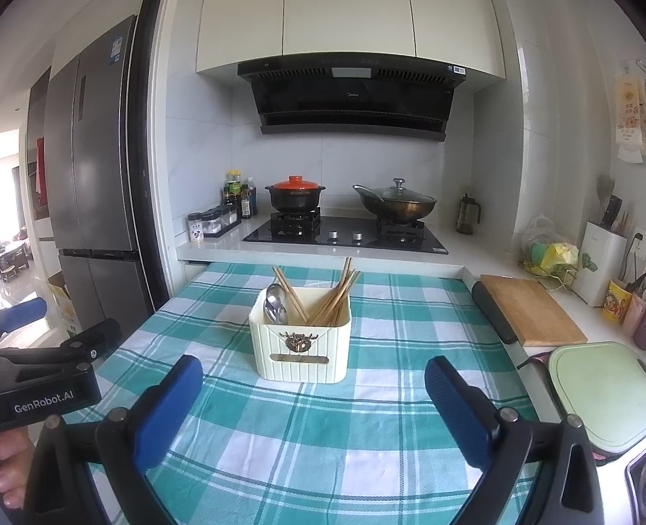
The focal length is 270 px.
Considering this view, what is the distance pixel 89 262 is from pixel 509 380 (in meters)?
1.669

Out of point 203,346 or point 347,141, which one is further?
point 347,141

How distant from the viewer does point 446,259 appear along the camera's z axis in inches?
33.84

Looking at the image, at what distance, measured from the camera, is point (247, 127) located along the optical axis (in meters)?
1.286

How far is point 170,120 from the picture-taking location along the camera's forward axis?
78.3 cm

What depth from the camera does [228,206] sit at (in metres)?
1.157

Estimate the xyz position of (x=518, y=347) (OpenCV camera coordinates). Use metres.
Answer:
(0.405, 0.167, 0.430)

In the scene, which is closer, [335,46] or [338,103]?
[335,46]

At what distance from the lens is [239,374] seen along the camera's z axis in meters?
0.454

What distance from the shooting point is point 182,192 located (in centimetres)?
94.5

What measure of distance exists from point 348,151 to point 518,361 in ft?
3.864

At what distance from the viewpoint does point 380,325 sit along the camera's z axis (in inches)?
24.09

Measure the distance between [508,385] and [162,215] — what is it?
1116 millimetres

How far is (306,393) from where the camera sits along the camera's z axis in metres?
0.422

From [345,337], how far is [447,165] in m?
1.190

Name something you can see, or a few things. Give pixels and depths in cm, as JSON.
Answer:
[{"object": "cream ribbed box", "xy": [301, 346], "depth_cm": 41.0}, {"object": "bench", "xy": [361, 447], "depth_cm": 32.0}, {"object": "metal spoon", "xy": [274, 304], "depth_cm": 50.4}]

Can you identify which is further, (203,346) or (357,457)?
(203,346)

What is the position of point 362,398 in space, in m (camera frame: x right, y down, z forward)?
(0.068, 0.228, 0.412)
